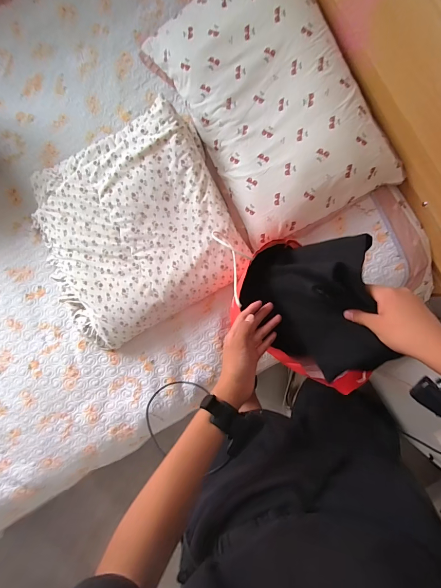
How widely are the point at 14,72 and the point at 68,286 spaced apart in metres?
0.678

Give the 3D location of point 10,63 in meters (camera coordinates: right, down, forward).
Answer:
(-0.632, -0.692, 0.944)

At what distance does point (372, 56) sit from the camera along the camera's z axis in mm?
752

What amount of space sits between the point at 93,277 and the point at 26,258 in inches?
10.92

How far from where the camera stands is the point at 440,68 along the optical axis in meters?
0.649

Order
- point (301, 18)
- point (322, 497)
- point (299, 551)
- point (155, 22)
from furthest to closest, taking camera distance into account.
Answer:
point (155, 22)
point (301, 18)
point (322, 497)
point (299, 551)

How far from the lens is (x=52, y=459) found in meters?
0.958

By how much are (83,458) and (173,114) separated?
1.038 meters

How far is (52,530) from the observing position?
152.4 cm

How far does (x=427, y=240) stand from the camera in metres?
0.881

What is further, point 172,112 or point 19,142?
point 19,142

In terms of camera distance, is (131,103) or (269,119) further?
(131,103)

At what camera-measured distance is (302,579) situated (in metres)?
0.255

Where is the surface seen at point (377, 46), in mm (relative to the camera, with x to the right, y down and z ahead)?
(365, -576, 730)

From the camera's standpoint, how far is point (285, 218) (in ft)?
2.716

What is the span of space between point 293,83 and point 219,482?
2.978 feet

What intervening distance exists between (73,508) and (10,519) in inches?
23.47

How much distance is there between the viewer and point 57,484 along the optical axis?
3.350 ft

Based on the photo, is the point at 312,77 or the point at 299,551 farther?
the point at 312,77

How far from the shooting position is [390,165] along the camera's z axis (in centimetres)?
80.1

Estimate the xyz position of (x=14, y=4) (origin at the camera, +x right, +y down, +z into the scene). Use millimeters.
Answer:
(-616, -866, 942)

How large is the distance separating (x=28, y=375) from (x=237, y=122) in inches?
37.53

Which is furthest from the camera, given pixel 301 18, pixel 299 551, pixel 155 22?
pixel 155 22
